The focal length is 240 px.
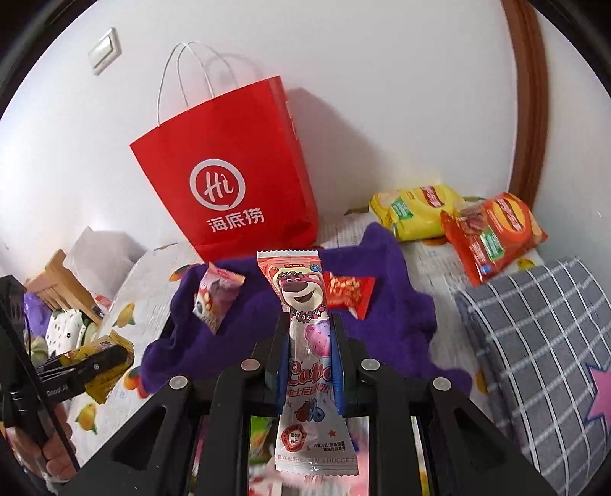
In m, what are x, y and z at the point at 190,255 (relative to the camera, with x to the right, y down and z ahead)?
(-0.262, -0.009, 0.473)

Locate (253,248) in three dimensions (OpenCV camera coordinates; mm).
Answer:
(-94, -19, 388)

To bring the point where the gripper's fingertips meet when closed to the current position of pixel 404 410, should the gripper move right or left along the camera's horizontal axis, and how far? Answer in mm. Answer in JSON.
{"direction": "right", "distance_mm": 27}

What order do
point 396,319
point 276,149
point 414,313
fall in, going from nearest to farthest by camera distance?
point 414,313 → point 396,319 → point 276,149

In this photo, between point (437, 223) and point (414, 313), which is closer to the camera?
point (414, 313)

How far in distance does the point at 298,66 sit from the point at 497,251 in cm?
40.1

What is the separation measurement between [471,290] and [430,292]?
0.186 feet

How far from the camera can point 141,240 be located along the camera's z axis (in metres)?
0.531

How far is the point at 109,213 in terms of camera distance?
465 mm

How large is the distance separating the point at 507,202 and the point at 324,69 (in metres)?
0.355

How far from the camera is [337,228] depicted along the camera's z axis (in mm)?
424

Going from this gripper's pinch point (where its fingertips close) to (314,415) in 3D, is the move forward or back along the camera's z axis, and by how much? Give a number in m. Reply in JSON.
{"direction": "back", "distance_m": 0.045}

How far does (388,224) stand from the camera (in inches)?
13.48

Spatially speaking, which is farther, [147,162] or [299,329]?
[147,162]

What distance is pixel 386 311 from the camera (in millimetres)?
266

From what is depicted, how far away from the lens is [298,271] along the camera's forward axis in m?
0.130

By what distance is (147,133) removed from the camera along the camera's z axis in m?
0.231

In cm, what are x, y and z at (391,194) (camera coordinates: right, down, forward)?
(13.5, -10.8, 36.4)

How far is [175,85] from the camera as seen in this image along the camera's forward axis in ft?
0.911

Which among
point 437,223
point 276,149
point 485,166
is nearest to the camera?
point 276,149

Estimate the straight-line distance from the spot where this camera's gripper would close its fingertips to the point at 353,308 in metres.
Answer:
0.151

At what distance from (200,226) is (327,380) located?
339 mm

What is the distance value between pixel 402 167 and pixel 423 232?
0.149 m

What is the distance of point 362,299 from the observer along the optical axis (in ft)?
0.903

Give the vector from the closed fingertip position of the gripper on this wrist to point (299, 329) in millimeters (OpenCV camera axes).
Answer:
(-6, -3, -21)

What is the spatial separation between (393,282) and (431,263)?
92mm
